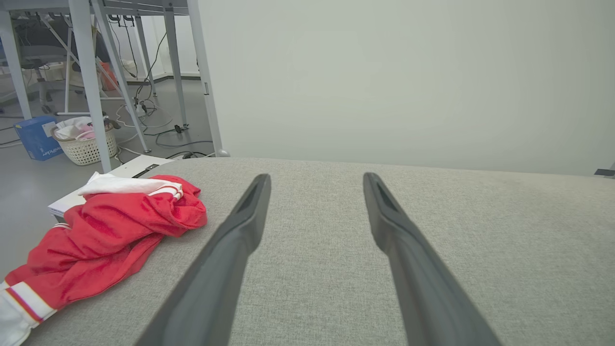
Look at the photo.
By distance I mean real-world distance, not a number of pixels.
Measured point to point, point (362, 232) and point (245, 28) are 54.4 centimeters apart.
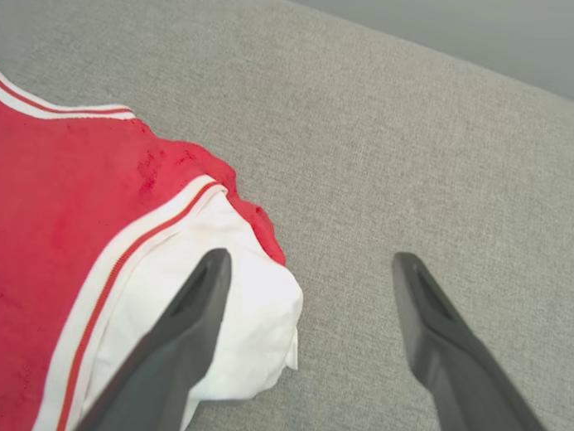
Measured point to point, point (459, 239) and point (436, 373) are 20.9 centimeters apart.
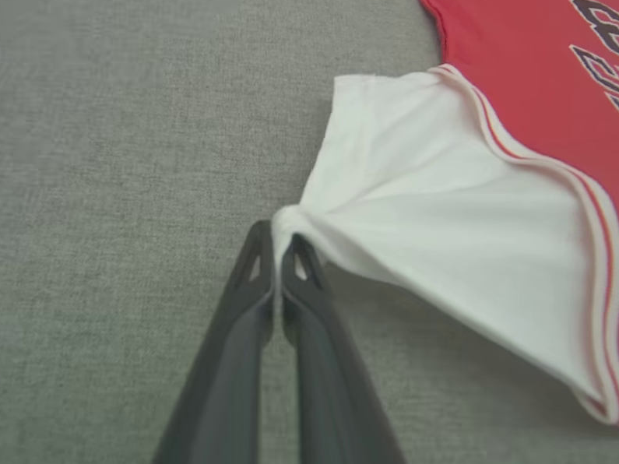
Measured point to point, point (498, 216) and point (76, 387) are 15.6 centimeters apart.
